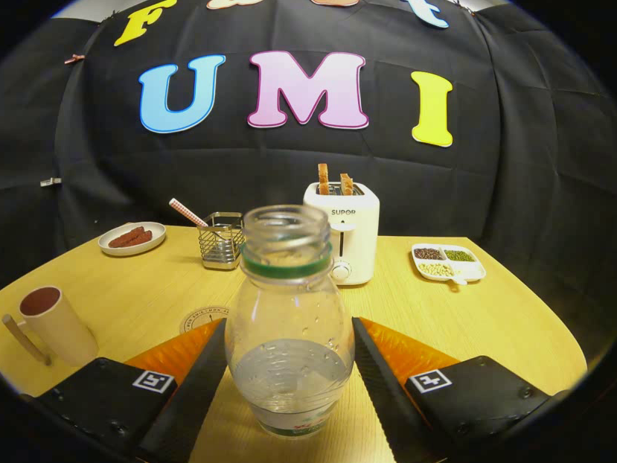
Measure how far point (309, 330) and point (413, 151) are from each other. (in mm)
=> 694
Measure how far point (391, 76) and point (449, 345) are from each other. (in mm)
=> 758
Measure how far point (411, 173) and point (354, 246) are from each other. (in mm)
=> 436
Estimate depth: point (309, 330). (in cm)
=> 10.2
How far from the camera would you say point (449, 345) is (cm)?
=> 23.7
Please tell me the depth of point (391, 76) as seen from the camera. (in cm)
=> 55.0
